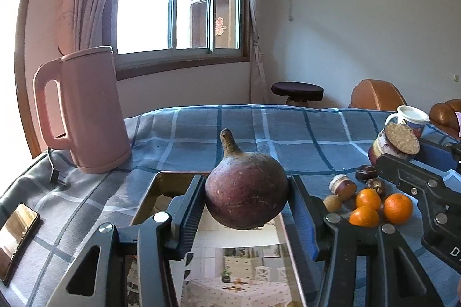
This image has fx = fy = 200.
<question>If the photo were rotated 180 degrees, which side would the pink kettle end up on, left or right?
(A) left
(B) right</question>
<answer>(B) right</answer>
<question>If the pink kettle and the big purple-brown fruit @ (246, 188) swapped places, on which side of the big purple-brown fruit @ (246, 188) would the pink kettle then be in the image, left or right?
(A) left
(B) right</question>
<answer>(B) right</answer>
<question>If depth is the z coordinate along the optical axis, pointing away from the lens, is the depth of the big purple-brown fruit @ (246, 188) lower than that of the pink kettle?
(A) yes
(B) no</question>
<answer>(A) yes</answer>
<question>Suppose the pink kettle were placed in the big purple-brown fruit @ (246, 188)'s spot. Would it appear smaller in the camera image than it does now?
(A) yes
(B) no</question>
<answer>(B) no</answer>
